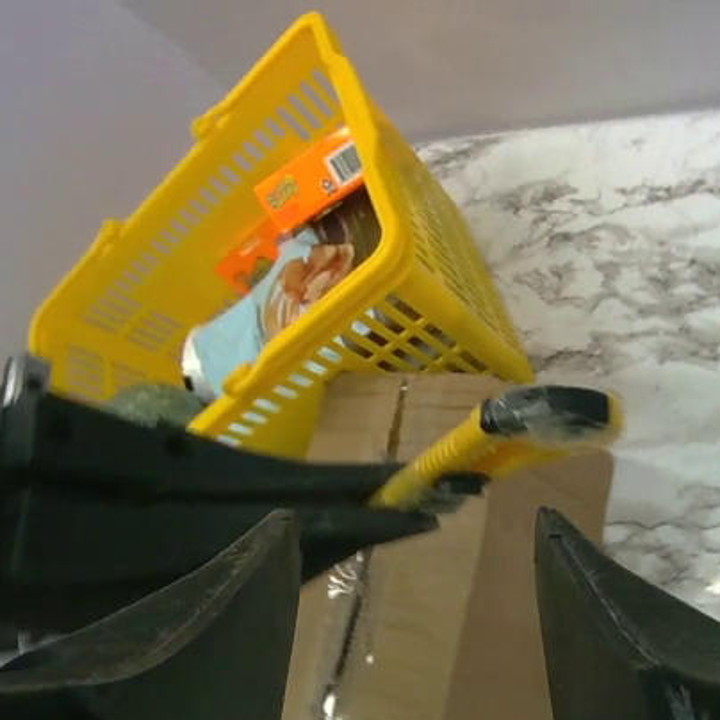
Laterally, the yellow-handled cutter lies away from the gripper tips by 0.024 m to the right.
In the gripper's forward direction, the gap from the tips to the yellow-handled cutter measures 0.021 m.
